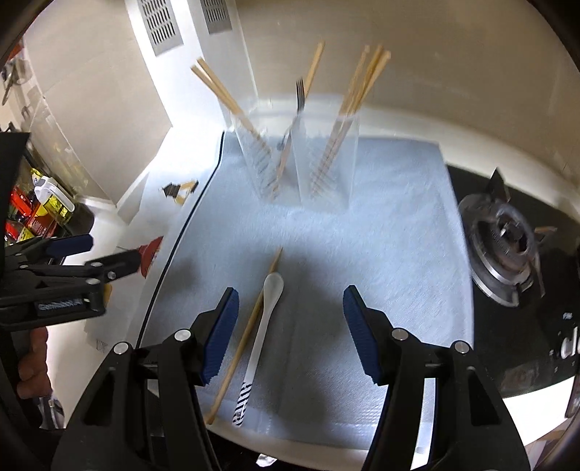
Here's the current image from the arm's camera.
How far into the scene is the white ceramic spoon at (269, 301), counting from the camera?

approximately 24.8 cm

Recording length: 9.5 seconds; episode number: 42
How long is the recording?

The recording is 9.5 seconds long.

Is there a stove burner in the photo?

Yes, there is.

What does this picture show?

It shows a kitchen counter seen from above, with utensils on a mat, clear containers at the back, a stove at the side and black gripper jaws in the foreground.

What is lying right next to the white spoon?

A wooden chopstick is lying next to the white spoon.

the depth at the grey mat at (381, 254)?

approximately 26.1 cm

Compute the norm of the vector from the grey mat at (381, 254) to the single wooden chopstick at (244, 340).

approximately 19.2 cm

